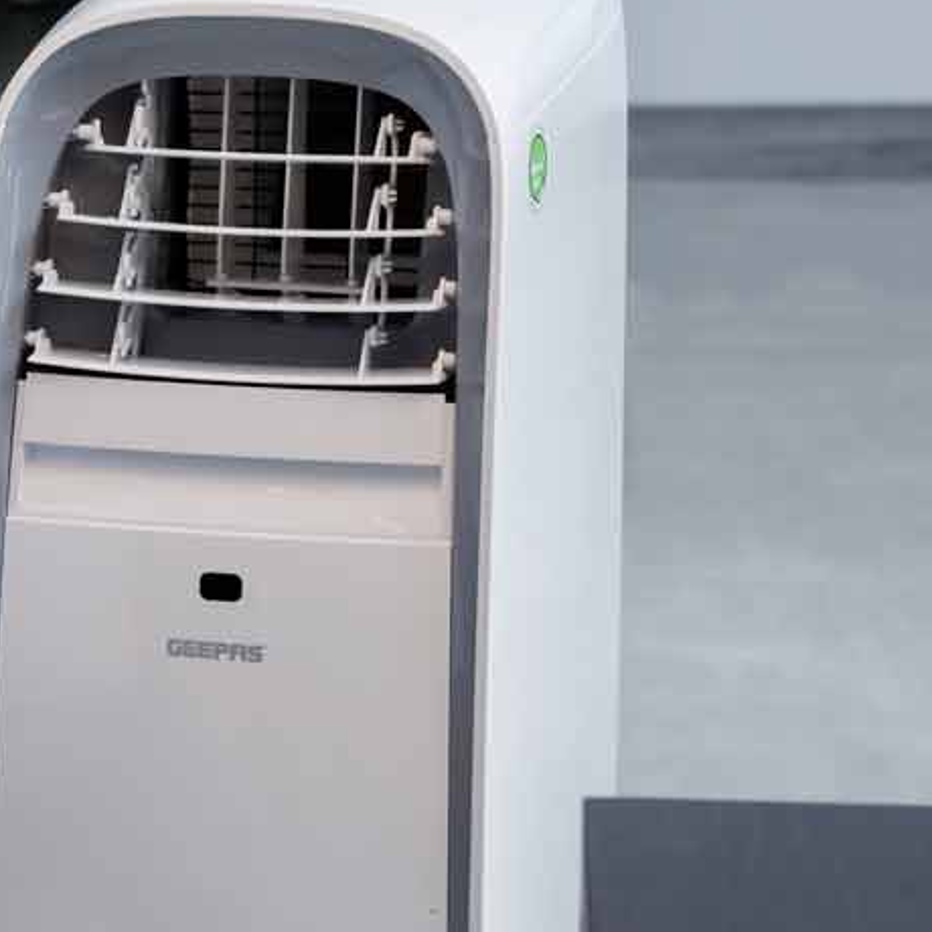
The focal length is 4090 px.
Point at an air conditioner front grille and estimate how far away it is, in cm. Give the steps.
Position in the image: (250, 240)
Edge pixels: (43, 236), (452, 248)
Span in pixels = √((452 − 43)² + (248 − 236)²) = 409 px
Physical span ≈ 26.0 cm
Distance = focal length × physical span ÷ span in pixels = 4090 × 26.0 ÷ 409 = 260.0 cm
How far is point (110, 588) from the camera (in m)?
2.58
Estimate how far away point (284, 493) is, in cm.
255.4
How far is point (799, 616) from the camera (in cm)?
382.7
